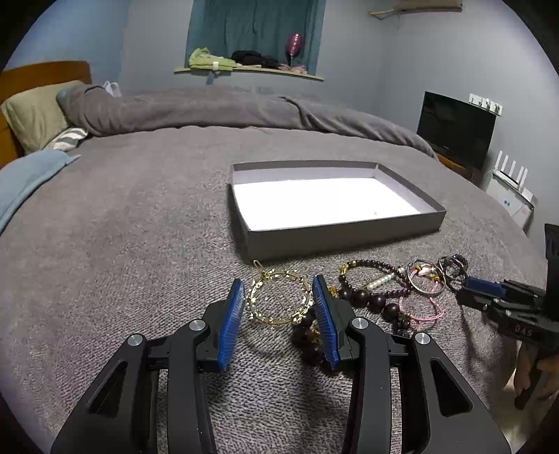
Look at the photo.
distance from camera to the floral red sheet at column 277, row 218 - no floral red sheet visible
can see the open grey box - 1
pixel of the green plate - no green plate visible
